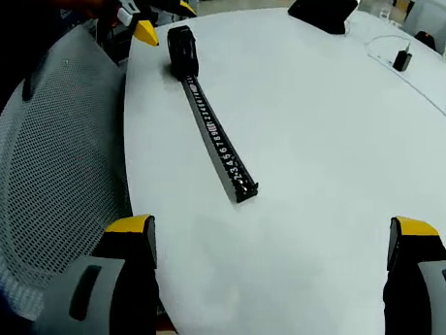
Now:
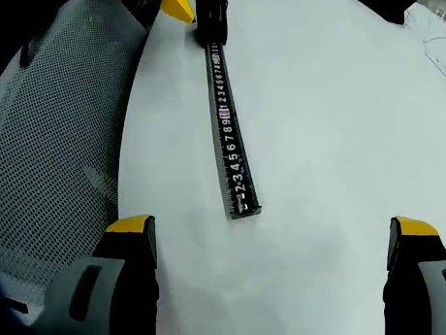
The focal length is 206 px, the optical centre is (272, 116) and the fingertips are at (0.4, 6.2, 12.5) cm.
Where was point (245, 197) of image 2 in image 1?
[244, 182]
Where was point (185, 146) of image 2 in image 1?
[184, 157]
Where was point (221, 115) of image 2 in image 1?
[209, 128]
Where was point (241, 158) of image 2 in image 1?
[234, 156]
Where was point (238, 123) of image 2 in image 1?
[225, 133]
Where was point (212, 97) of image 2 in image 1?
[198, 116]
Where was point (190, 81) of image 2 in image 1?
[175, 109]
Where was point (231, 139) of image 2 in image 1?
[221, 144]
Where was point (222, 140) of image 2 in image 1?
[215, 146]
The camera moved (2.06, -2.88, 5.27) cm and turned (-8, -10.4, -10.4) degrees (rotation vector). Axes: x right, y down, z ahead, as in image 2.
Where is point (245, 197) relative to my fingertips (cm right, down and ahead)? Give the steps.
Same point in image 1: (244, 182)
Lens distortion: small
With the camera's turn undone = (244, 182) rotated by (8, 10.4, 10.4) degrees = (273, 148)
Disparity in y = 148 - 197 = -49 px
Pixels from centre = 148 - 116 = 32 px
Depth = (focal length * move down - pixels from centre * move ahead) / disparity = (206 * (-2.88) - 32 * 5.27) / (-49) = (-593.28 - 168.64) / (-49) = -761.92 / (-49) = 15.5 cm
Right of the camera ≈ -2.1 cm
Down from the camera ≈ 6.6 cm
From the fingertips = (right, down, depth) - fingertips = (-2.1, 6.6, 15.5) - (0.4, 6.2, 12.5) = (-2.5, 0.4, 3.0) cm
Between the fingers? no
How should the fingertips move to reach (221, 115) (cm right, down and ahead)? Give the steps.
Same point in image 1: (209, 128)
Lens distortion: small
With the camera's turn undone = (209, 128) rotated by (8, 10.4, 10.4) degrees = (249, 91)
Disparity in x = 249 - 221 = 28 px
Pixels from centre = 249 - 272 = -23 px
Depth = (focal length * move right - pixels from centre * move ahead) / disparity = (206 * 2.06 - (-23) * 5.27) / 28 = (424.36 - (-121.21)) / 28 = 545.57 / 28 = 19.5 cm
Right of the camera = (x - centre x) * depth / focal length = (221 - 272) * 19.5 / 206 = -4.8 cm
Down from the camera = (y - centre y) * depth / focal length = (115 - 116) * 19.5 / 206 = -0.1 cm
From the fingertips = (right, down, depth) - fingertips = (-4.8, -0.1, 19.5) - (0.4, 6.2, 12.5) = (-5.2, -6.3, 7.0) cm
Between the fingers? no
